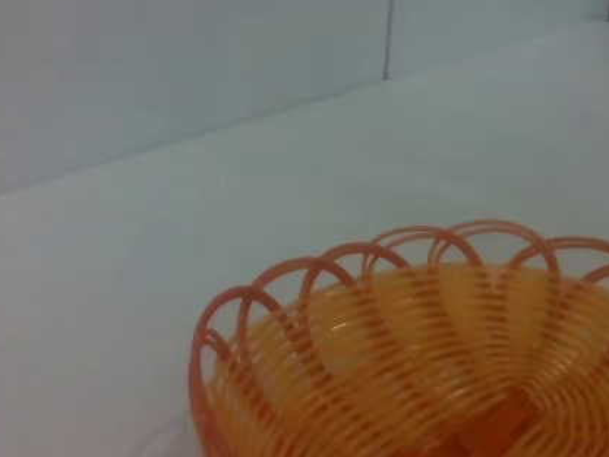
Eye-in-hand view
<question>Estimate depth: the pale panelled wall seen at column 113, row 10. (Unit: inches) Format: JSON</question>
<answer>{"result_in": 18.3}</answer>
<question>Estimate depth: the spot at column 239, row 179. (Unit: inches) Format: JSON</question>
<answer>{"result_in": 19.2}</answer>
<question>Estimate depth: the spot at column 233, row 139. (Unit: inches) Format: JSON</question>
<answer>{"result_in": 21.3}</answer>
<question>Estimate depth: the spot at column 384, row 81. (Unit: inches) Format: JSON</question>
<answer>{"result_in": 26.1}</answer>
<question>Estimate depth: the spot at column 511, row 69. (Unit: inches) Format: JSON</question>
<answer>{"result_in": 28.0}</answer>
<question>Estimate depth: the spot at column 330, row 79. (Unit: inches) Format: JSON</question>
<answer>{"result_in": 24.2}</answer>
